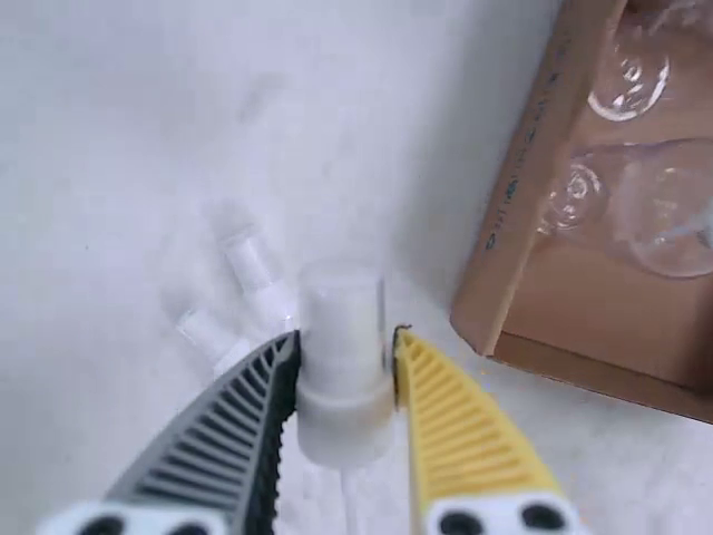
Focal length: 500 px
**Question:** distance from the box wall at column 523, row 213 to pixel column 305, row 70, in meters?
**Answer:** 0.105 m.

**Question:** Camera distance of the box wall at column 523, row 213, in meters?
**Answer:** 0.183 m.

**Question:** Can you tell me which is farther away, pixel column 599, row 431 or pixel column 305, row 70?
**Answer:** Pixel column 599, row 431.

